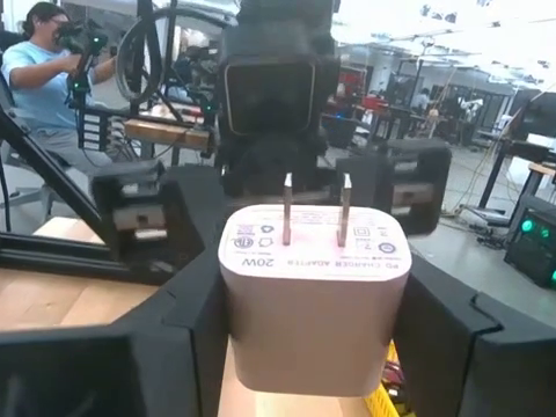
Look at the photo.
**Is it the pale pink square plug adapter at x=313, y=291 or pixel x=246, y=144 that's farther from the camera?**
pixel x=246, y=144

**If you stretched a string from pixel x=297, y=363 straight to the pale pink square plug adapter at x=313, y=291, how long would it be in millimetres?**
25 millimeters

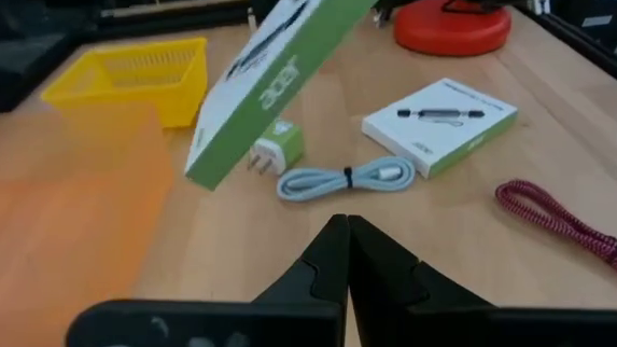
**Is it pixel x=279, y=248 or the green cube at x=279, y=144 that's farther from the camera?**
the green cube at x=279, y=144

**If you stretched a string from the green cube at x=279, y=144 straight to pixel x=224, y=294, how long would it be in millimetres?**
126 millimeters

